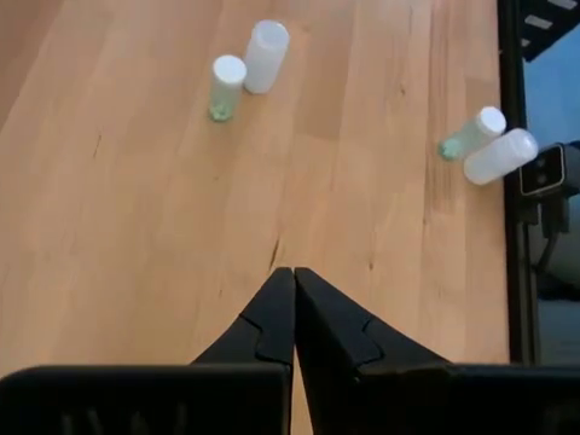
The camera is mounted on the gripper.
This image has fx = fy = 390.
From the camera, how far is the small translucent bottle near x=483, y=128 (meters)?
Around 0.349 m.
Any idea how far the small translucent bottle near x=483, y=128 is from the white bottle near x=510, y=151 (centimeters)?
It's about 3.2 cm.
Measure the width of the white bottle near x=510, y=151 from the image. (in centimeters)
Approximately 3.2 cm.
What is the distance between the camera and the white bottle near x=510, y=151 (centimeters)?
35.0 cm.
